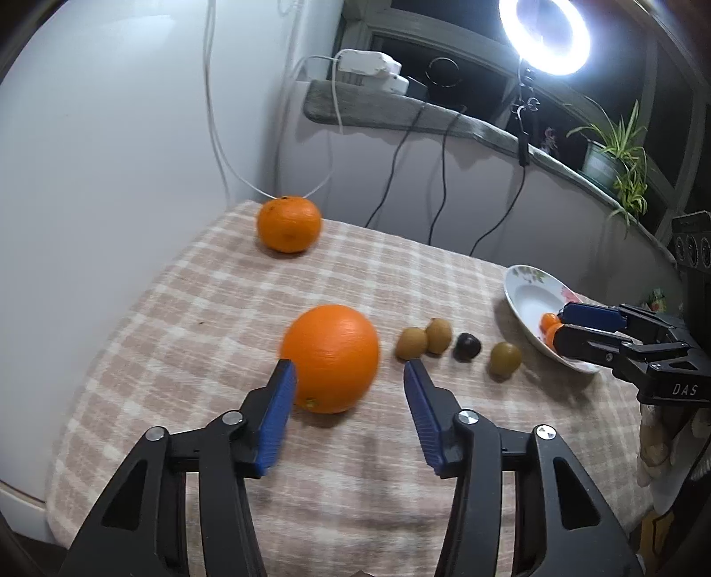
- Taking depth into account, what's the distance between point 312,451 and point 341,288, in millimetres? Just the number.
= 161
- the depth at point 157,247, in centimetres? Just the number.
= 22.1
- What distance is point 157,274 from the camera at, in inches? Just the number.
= 9.0
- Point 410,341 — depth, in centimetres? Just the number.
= 21.3
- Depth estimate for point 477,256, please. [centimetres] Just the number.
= 56.5
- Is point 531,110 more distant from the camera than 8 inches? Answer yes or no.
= Yes.
